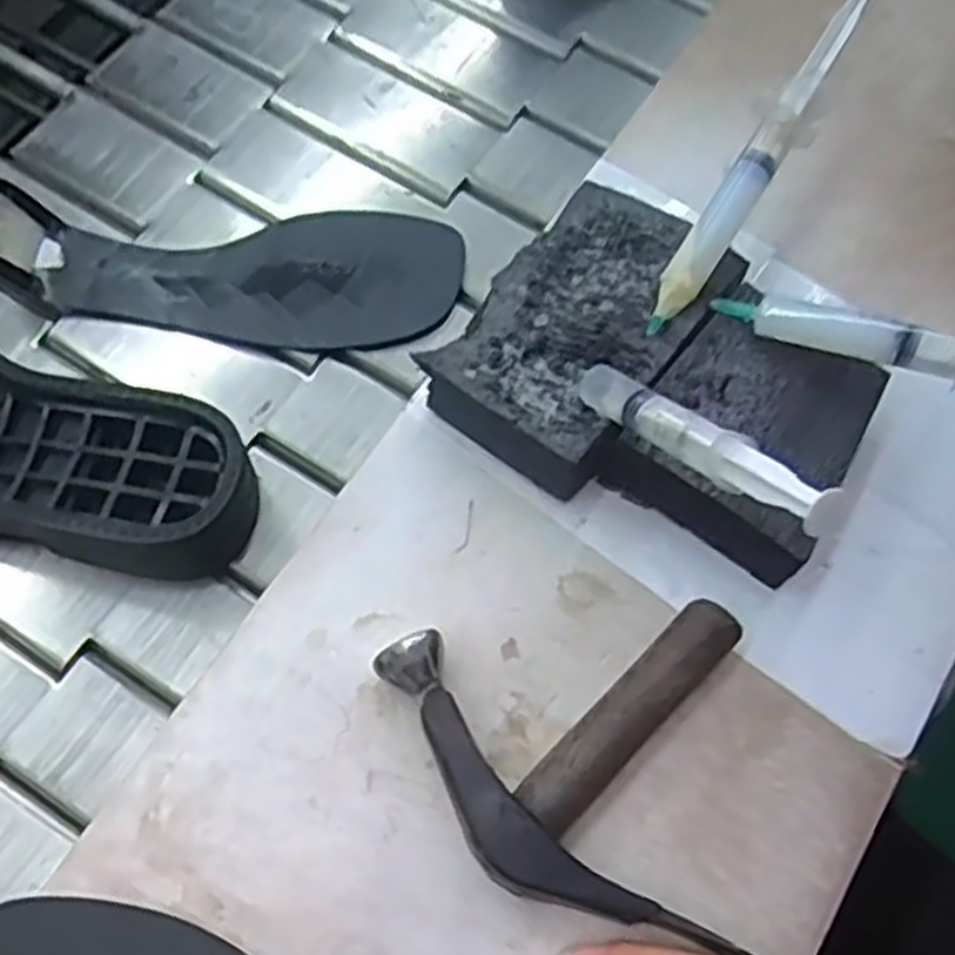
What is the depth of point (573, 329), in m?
0.391
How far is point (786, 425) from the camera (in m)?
0.370
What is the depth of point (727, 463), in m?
0.327
